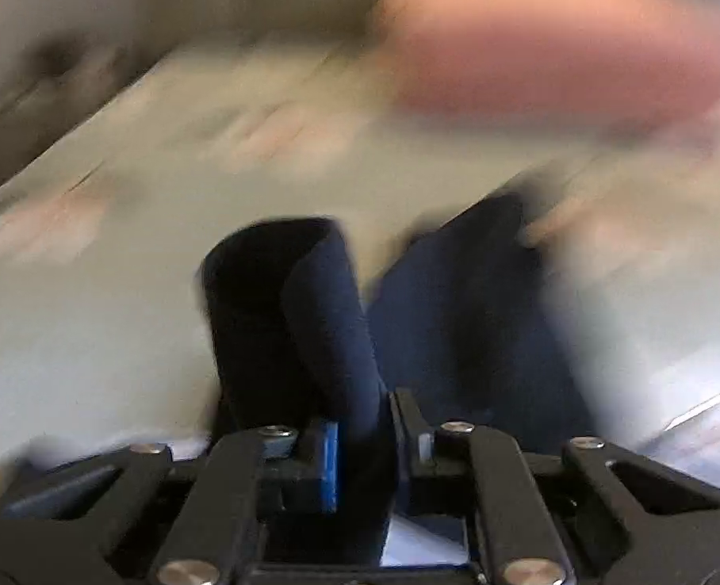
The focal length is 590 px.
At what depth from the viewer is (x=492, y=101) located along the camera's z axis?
2.877 ft

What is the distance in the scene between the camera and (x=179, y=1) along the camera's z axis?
4.255 ft

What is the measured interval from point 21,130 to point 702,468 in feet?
5.385

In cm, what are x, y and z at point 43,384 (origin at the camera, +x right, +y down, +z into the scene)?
(-22.2, 6.7, 37.0)

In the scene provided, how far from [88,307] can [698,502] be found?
1.525 ft

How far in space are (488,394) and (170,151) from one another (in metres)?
0.575

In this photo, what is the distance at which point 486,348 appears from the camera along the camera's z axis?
0.362 m

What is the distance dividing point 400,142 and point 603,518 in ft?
2.385

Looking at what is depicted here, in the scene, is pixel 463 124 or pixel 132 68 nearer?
pixel 463 124

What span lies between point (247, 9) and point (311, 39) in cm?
17.4

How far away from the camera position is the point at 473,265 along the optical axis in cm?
41.8

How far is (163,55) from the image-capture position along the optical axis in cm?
136.3

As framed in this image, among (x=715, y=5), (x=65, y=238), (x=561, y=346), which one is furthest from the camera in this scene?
(x=715, y=5)

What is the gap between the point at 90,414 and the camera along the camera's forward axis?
0.350m

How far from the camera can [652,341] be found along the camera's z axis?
411 mm

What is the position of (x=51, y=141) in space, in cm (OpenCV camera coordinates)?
(-82.2, -39.3, 138.3)

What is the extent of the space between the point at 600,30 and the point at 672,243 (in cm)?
46.0

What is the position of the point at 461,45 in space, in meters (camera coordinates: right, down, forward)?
(0.153, -0.373, 0.831)

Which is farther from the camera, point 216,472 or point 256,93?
point 256,93

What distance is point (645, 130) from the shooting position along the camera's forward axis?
83.6 cm

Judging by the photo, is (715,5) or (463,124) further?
(715,5)

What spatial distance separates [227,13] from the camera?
1301 mm

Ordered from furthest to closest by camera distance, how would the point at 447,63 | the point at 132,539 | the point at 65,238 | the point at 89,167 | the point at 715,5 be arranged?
the point at 715,5 > the point at 447,63 > the point at 89,167 > the point at 65,238 > the point at 132,539
